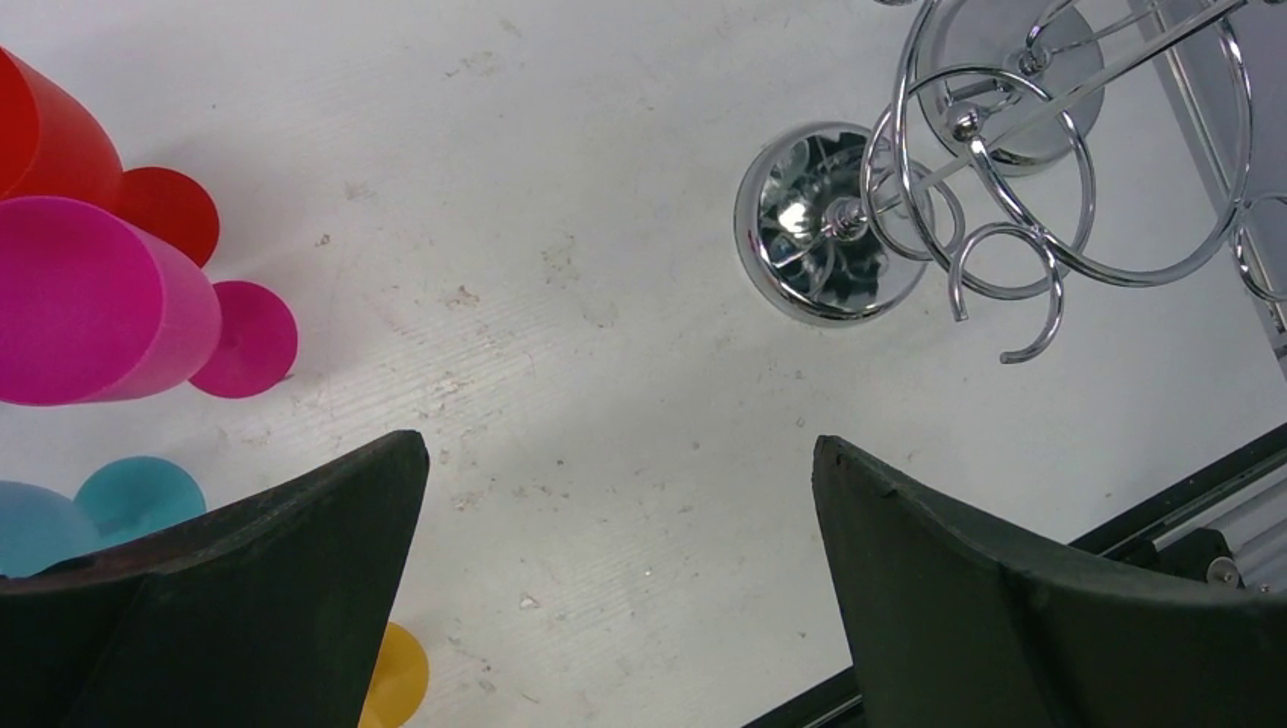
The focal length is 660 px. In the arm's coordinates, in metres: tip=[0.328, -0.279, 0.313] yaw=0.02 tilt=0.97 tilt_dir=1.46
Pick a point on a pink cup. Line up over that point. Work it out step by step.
Pink cup: at (93, 304)
Where the gripper would land: (554, 430)
Gap right in the image ≈ -0.192 m
Gap up in the image ≈ 0.051 m
Image right, in the arm's axes = (cos(yaw), sin(yaw)) = (cos(0.02), sin(0.02)) = (1.000, 0.020)
Image up, in the arm's axes = (-sin(yaw), cos(yaw)) = (-0.020, 1.000)
Move = gap right * image right + gap up * image up = -0.192 * (1.000, 0.020) + 0.051 * (-0.020, 1.000) = (-0.193, 0.047) m
Target = tip + move = (0.328, -0.279) + (-0.193, 0.047) = (0.135, -0.232) m
Length of the move = sqrt((-0.193)^2 + 0.047^2) = 0.199 m
Lined up already (within 0.02 m)? 0.199 >= 0.02, so no
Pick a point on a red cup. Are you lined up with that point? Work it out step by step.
Red cup: at (47, 128)
Where the gripper would land: (554, 430)
Gap right in the image ≈ -0.210 m
Gap up in the image ≈ 0.120 m
Image right, in the arm's axes = (cos(yaw), sin(yaw)) = (cos(0.02), sin(0.02)) = (1.000, 0.020)
Image up, in the arm's axes = (-sin(yaw), cos(yaw)) = (-0.020, 1.000)
Move = gap right * image right + gap up * image up = -0.210 * (1.000, 0.020) + 0.120 * (-0.020, 1.000) = (-0.212, 0.116) m
Target = tip + move = (0.328, -0.279) + (-0.212, 0.116) = (0.116, -0.163) m
Length of the move = sqrt((-0.212)^2 + 0.116^2) = 0.242 m
Lined up (within 0.02 m)? 0.242 >= 0.02, so no
